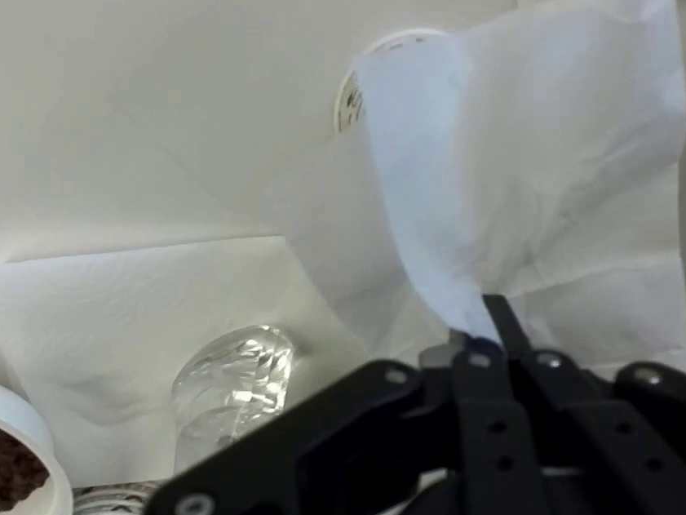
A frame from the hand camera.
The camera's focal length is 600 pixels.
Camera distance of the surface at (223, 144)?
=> 32.4 cm
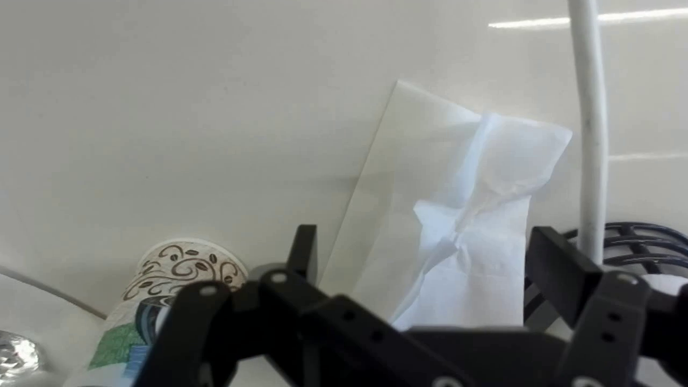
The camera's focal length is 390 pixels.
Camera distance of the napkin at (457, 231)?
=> 26.4 cm
